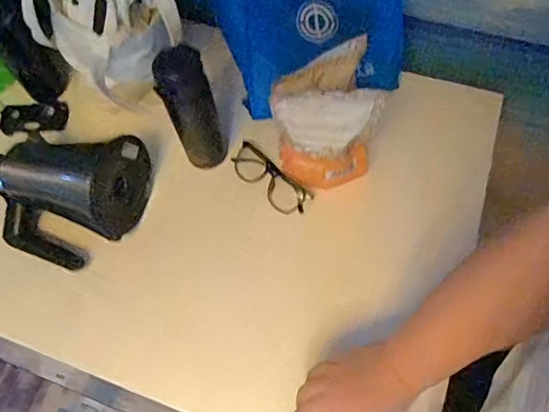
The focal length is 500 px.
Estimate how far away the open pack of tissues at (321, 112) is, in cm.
68.0
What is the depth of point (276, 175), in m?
0.75
